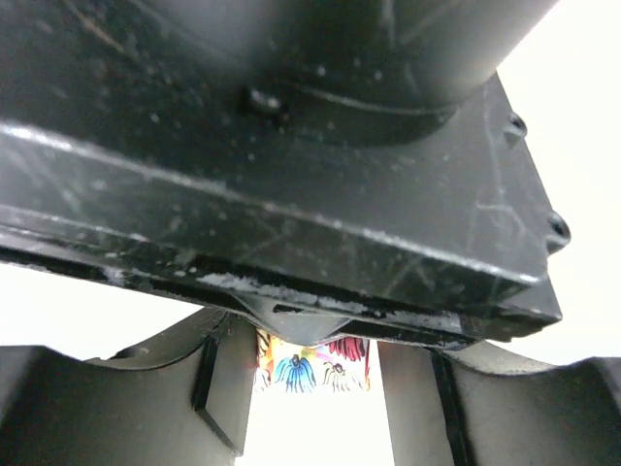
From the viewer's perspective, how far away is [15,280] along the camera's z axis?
156 mm

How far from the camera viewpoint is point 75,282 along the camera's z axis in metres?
0.155

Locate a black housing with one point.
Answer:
[292,147]

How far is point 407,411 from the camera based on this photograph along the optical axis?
9.3 cm

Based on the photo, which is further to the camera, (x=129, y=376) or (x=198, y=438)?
(x=198, y=438)

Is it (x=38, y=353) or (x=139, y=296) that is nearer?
(x=38, y=353)

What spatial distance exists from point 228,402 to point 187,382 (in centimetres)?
3.2

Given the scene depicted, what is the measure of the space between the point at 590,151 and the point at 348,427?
0.154 meters

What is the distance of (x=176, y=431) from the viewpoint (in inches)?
2.55

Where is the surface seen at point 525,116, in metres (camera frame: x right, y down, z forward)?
(0.072, -0.040, 0.128)

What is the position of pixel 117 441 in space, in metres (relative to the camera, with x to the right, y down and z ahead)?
(-0.027, 0.029, 0.051)

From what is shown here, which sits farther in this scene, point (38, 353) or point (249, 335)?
point (249, 335)

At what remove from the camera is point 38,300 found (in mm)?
159

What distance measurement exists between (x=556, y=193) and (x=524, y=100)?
3.7 centimetres

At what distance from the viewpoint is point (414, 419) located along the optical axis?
86 millimetres

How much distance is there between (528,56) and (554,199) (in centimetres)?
5.2

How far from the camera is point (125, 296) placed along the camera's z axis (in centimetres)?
15.8

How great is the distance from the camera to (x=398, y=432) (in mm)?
103
